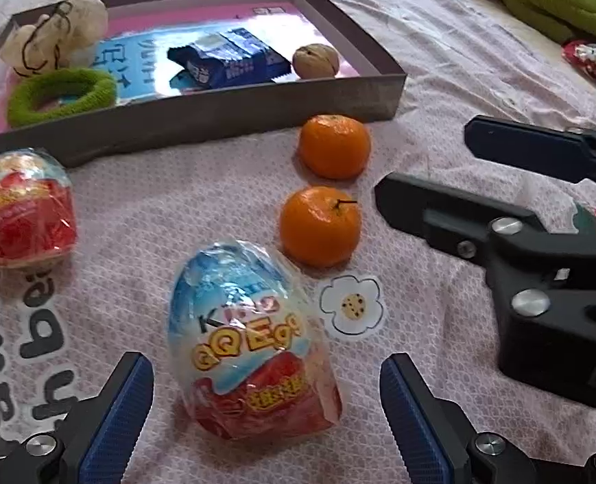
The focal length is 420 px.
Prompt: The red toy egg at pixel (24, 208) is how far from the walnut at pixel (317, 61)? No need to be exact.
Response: Roughly 21 centimeters.

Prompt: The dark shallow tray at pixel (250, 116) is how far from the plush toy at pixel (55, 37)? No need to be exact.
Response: Roughly 15 centimeters.

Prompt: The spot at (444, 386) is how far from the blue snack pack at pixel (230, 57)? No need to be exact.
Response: Roughly 24 centimeters.

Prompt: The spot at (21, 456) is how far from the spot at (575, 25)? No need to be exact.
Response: Roughly 76 centimeters.

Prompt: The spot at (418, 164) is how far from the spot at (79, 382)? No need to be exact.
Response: Roughly 23 centimeters.

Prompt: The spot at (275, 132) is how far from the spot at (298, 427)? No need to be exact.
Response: Roughly 18 centimeters.

